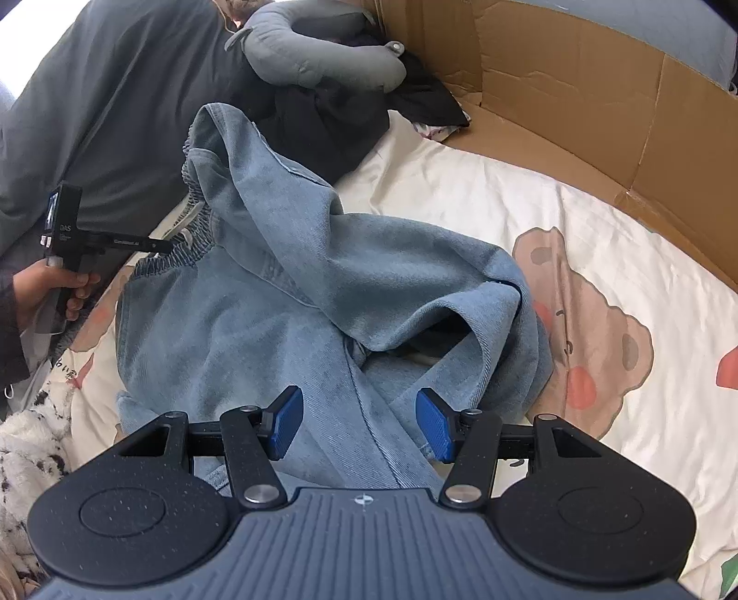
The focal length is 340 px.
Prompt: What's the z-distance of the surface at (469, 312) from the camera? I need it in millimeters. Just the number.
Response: 214

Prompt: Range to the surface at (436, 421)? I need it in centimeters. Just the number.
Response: 9.8

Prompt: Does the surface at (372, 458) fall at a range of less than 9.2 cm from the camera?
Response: no

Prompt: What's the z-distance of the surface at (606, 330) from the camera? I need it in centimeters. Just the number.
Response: 26.6

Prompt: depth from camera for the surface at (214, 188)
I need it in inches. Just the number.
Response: 13.4

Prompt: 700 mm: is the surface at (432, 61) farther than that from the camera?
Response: no

